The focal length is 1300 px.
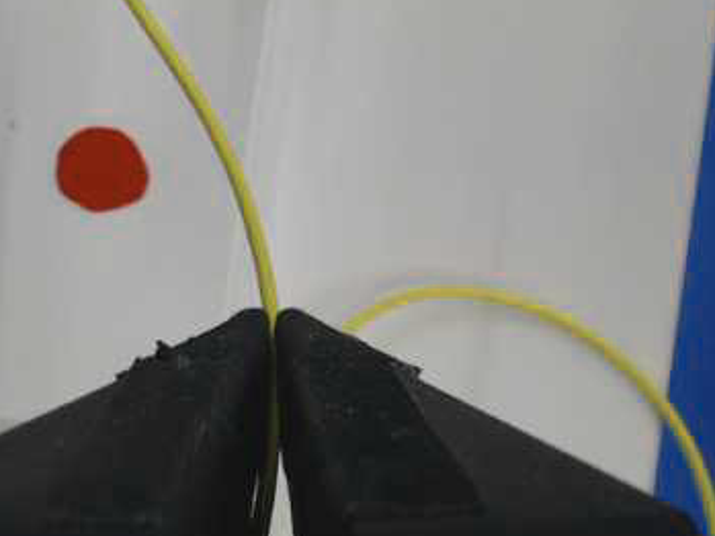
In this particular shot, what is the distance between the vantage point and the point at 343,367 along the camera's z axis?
0.127 m

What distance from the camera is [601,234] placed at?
268 mm

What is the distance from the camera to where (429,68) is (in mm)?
263

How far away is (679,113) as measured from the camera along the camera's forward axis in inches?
10.56

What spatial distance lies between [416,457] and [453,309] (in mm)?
172

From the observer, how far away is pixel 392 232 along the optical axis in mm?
264

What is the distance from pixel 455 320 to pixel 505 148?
0.118 feet

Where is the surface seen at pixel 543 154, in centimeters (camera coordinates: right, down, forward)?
(3.7, -2.3, 26.6)

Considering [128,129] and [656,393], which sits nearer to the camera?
[128,129]

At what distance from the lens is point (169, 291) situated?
0.238 m

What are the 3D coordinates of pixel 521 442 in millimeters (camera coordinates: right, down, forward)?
(12, 13, 99)

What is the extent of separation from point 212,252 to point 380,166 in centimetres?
4.3

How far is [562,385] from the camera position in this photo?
267 mm

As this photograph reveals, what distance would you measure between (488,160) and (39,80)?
0.090m

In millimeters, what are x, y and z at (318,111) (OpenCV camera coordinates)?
(-8, -31, 261)

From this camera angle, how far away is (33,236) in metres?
0.236

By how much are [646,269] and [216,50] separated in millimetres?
98

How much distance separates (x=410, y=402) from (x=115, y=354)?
0.440ft

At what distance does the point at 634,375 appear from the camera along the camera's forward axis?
0.268 meters
